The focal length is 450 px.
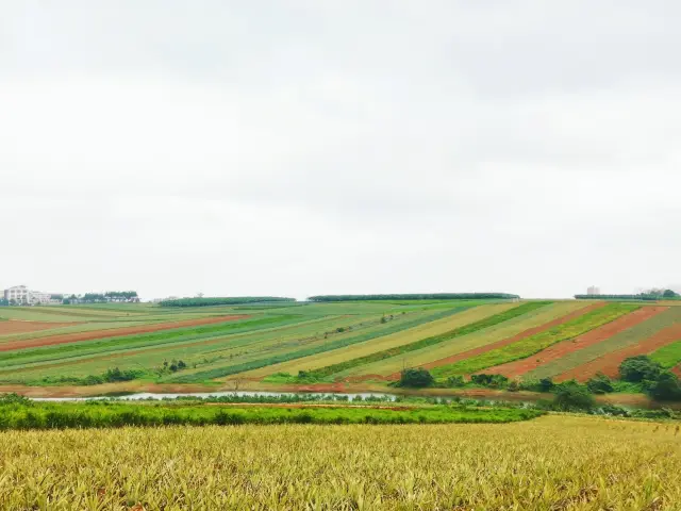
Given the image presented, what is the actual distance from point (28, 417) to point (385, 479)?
2201 centimetres

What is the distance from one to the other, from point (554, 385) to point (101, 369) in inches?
2653

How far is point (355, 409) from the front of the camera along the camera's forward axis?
119 feet

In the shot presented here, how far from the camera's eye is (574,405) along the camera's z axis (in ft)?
177

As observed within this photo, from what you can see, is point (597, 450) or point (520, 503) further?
point (597, 450)

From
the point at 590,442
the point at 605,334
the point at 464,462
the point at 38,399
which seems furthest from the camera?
the point at 605,334

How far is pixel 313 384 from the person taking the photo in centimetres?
6569

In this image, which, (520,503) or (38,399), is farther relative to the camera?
(38,399)

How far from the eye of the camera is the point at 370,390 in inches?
2547

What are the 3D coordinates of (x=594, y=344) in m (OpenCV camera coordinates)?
(42.37, 14.83, 75.25)

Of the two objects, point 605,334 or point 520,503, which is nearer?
point 520,503

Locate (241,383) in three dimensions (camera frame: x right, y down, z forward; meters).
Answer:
(-14.73, 18.99, 66.75)

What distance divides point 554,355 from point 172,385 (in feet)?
193

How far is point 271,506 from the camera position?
577 centimetres

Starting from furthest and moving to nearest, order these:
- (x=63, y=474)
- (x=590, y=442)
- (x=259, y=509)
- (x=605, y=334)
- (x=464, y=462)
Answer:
1. (x=605, y=334)
2. (x=590, y=442)
3. (x=464, y=462)
4. (x=63, y=474)
5. (x=259, y=509)

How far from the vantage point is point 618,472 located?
870 centimetres

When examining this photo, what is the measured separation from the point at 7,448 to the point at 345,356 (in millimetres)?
70981

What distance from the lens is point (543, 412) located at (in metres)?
46.8

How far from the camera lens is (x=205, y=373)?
233 ft

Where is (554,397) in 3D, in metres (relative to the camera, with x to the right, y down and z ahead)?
(27.11, 17.96, 57.00)

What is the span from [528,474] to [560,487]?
64cm

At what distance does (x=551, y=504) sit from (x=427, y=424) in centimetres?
2653

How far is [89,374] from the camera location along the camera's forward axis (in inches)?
2694
